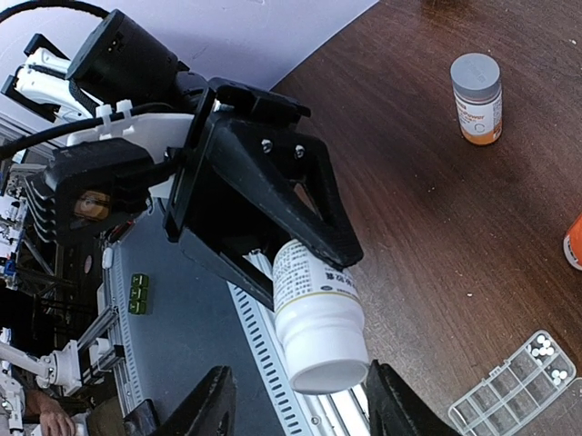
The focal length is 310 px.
Q1. What's the tool-frame vertical offset between the gripper's line and the bottle at [476, 74]? Reply in plain English.
A1. Moving 11.5 cm up aligns it.

Q2. lateral offset of the bottle at [476, 74] from the end effector's fingertips. Reply in plain English.
A2. Maybe 17.2 cm right.

Q3. how far is the bottle at [476, 74] in front of gripper along the direction its pointing
Reply in plain English.
A3. Approx. 21.4 cm.

